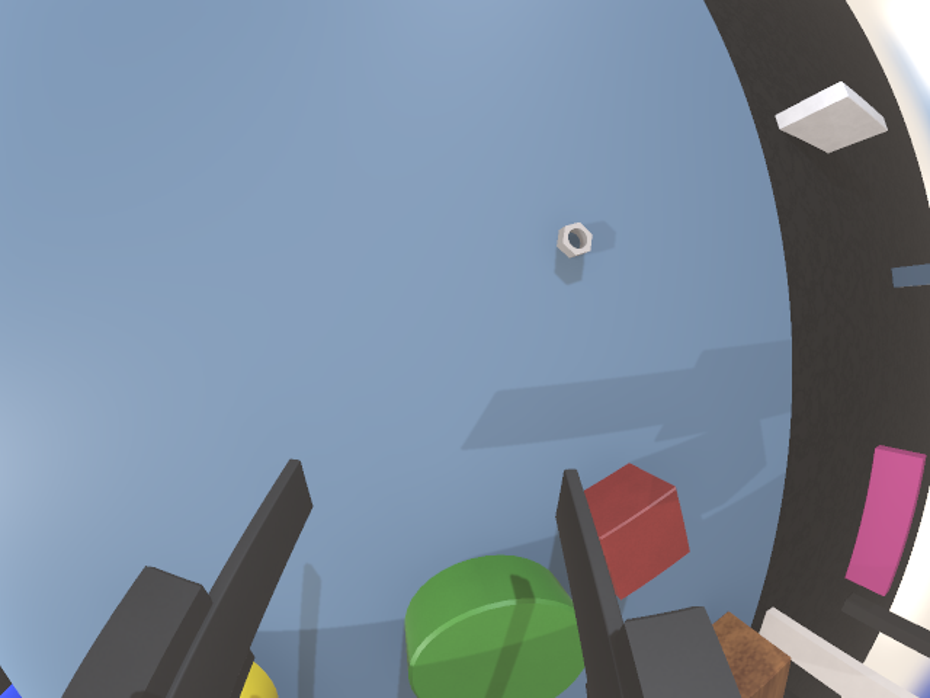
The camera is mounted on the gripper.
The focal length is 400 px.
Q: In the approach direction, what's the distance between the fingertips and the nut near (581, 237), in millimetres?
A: 56 millimetres.
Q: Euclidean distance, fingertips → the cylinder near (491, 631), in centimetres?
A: 4.8 centimetres.
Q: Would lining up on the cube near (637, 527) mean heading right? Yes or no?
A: Yes.
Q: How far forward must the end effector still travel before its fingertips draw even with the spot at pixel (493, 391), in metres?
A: 0.036 metres.
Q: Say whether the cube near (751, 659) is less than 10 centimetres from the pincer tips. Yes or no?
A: No.
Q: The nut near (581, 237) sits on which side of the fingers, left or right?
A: Right.
